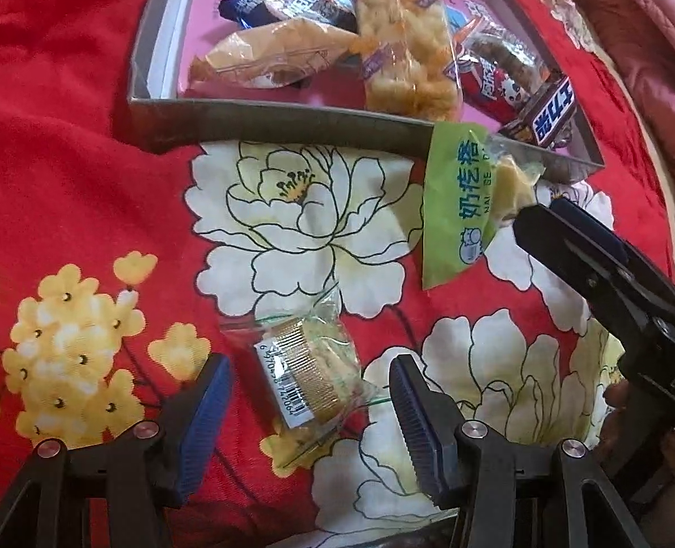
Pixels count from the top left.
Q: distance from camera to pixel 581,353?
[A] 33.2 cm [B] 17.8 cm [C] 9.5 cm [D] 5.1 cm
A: B
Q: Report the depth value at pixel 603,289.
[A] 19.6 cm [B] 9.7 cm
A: B
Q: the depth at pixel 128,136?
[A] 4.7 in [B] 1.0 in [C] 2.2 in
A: A
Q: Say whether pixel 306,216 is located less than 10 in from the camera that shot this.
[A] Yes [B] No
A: A
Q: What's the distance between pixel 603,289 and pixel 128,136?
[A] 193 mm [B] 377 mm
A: A
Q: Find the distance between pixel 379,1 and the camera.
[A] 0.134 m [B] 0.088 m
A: A
